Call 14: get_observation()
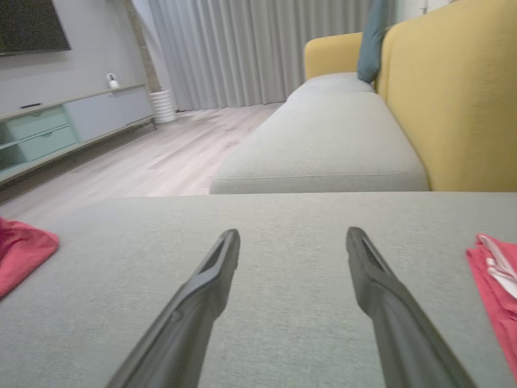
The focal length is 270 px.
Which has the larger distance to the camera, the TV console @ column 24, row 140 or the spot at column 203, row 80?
I'd go with the spot at column 203, row 80.

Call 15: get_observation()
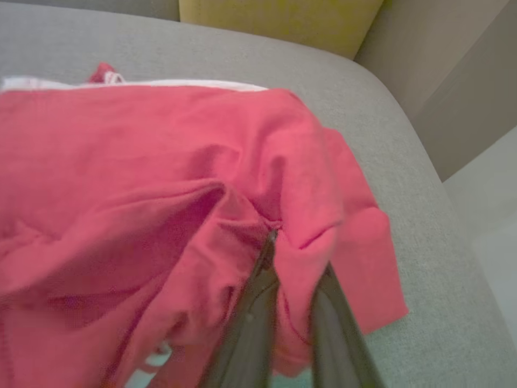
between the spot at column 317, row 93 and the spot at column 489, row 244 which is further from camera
The more distant is the spot at column 489, row 244.

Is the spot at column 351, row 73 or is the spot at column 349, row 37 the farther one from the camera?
The spot at column 349, row 37 is further.

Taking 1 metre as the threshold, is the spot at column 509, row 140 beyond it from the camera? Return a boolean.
False

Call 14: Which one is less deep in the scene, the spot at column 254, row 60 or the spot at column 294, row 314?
Going with the spot at column 294, row 314.

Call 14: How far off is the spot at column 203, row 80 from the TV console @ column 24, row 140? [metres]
Estimated: 2.49 metres.

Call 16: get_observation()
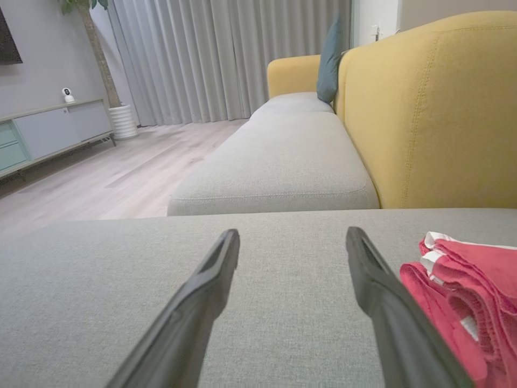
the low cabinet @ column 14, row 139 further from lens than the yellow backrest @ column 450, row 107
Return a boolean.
True

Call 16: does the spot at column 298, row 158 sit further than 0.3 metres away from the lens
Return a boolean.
True

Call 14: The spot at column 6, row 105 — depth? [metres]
2.17 metres or so.

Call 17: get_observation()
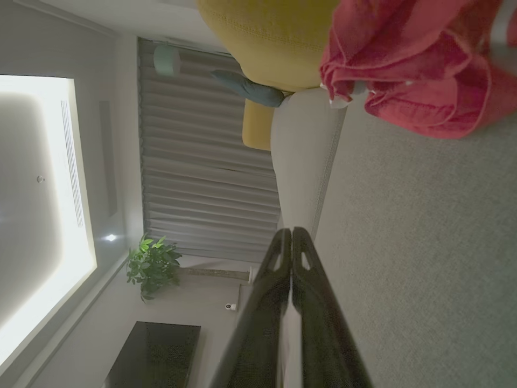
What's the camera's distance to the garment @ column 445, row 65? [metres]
About 0.11 metres.

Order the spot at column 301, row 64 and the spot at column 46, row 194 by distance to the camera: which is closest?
The spot at column 301, row 64 is nearer the lens.

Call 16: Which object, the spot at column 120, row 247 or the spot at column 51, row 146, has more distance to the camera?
It would be the spot at column 51, row 146.

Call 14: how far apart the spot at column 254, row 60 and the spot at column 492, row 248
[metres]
About 3.88 metres apart.

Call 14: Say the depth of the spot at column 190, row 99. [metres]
4.17 metres from the camera.

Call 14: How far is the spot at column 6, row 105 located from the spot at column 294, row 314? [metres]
The distance is about 2.83 metres.

